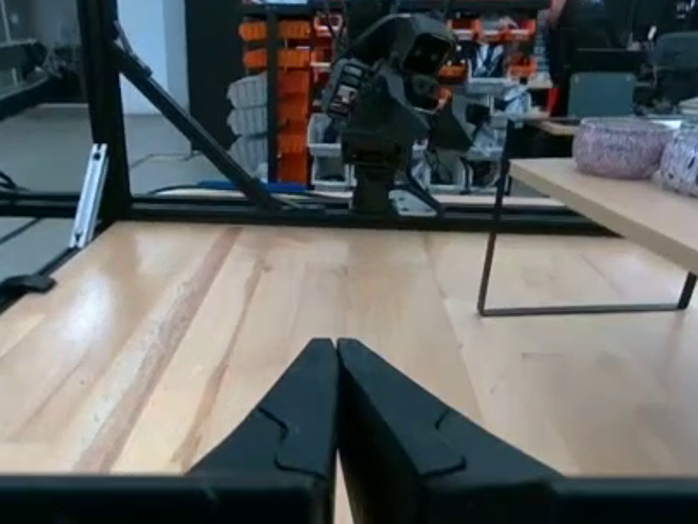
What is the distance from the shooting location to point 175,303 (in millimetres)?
534

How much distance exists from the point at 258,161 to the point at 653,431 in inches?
110.93

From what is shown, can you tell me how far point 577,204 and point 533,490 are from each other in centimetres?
38.1

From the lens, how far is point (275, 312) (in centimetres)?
53.0

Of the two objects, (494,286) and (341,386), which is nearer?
(341,386)

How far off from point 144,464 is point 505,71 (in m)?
2.397

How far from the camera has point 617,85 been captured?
7.384 ft

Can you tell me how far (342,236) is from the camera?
2.449ft

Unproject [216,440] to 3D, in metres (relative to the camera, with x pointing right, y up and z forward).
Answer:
(-0.087, -0.116, 0.354)

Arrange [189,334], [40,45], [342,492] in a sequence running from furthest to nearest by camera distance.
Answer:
[40,45], [189,334], [342,492]

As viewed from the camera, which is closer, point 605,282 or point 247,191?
point 605,282

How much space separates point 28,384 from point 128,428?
10.3 centimetres

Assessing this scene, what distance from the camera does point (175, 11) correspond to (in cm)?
458.8

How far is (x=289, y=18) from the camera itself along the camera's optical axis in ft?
8.863

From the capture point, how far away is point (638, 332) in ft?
1.735

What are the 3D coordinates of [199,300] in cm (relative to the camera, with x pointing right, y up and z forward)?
(-15.1, -3.8, 54.5)

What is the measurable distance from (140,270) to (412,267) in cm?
30.7

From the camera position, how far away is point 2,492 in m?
0.032

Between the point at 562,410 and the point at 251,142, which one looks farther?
the point at 251,142

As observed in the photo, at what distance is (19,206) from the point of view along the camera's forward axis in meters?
0.774

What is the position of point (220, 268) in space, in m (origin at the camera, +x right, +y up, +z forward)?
(-0.147, -0.008, 0.620)

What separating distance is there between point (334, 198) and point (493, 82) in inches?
70.65

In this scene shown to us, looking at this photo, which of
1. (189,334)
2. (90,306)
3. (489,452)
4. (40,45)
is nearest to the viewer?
(489,452)
